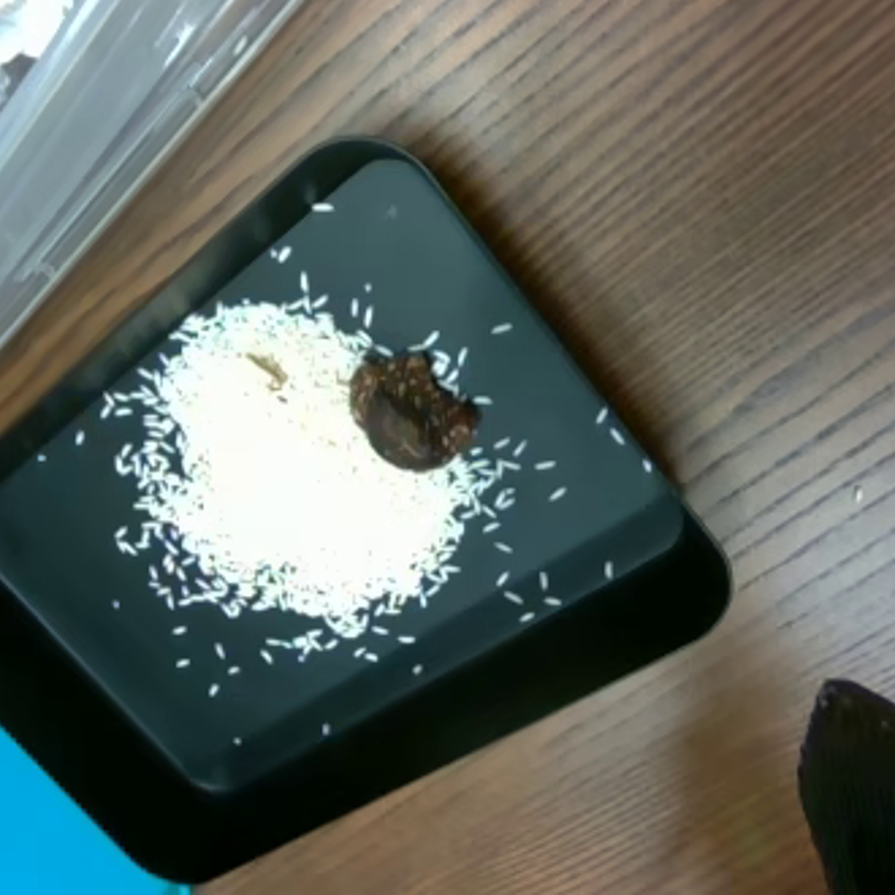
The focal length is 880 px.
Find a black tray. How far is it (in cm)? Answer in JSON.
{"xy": [207, 774], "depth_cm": 38.7}
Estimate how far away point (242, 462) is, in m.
0.325
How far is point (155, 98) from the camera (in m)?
0.280
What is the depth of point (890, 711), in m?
0.083
